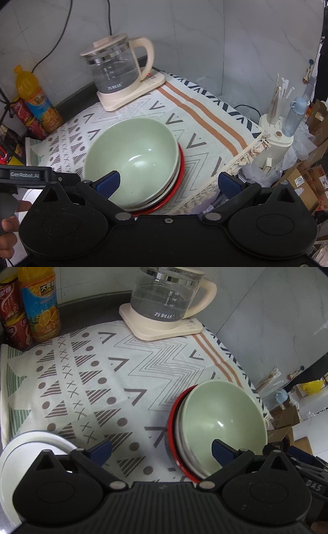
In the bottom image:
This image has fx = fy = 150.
Q: camera to the patterned cloth at 123,373 distance pls
In mm, please.
A: Estimated at 291 millimeters.
Q: I need the actual distance from the patterned cloth at 123,373 to point 145,334, not the on-screen one. In mm, please.
A: Approximately 114 millimeters.
Q: depth from camera for point 223,423
In mm, please.
A: It's 248 millimeters away.
Q: Can you tell how much farther the camera is from point 145,334 than from point 58,385 in mm?
A: by 88 millimeters
Q: Could you estimate how far point 231,472 is from the camera in mm?
A: Roughly 67 millimeters.
Q: Please compute the straight-line distance between point 231,472 and point 239,405. In mm, please.
A: Around 195 millimeters.
Q: Work out how far point 215,348 is from the camera's viewpoint. In mm, please.
A: I'd estimate 418 millimeters.
Q: What distance is there between point 223,423 and point 215,348 in mm?
A: ~270 millimeters
